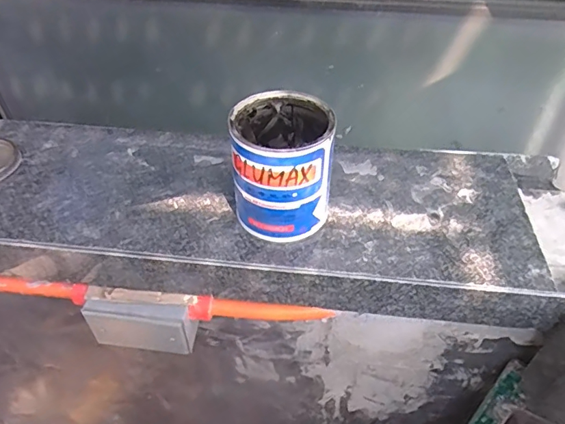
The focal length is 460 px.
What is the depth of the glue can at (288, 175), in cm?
47.8
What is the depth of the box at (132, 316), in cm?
54.0
